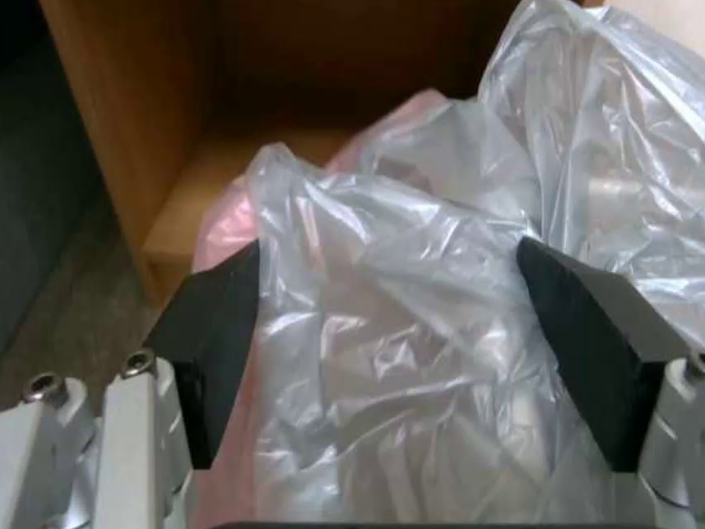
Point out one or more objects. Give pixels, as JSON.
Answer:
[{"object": "bag", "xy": [398, 317]}]

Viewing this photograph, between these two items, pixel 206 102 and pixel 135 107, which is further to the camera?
pixel 206 102

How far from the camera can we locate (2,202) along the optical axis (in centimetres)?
39.5

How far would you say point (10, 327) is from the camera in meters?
0.417

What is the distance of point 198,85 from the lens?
19.98 inches

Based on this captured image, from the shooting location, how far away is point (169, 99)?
0.440 meters

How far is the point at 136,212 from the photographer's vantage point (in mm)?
401

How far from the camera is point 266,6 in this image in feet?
1.793

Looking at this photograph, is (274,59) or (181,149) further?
(274,59)

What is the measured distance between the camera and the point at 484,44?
0.520 m

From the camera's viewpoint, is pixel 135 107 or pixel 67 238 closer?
pixel 135 107

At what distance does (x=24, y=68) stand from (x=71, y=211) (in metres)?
0.130

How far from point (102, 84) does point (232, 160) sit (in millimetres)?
170

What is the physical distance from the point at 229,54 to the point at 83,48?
29.5 centimetres

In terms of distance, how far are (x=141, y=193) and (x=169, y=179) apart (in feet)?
0.174

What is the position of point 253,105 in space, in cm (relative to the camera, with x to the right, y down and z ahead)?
(-13.6, -16.5, 55.6)

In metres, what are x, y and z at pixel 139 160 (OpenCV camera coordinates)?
(-0.209, -0.077, 0.396)

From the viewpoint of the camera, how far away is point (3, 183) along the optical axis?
39.3 cm
